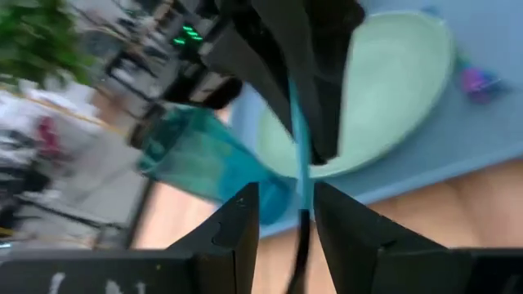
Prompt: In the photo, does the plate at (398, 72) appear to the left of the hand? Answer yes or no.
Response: No

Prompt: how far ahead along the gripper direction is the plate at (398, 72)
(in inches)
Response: 8.5 inches

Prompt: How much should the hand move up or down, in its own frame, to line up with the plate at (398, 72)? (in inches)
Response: Up by 1.4 inches

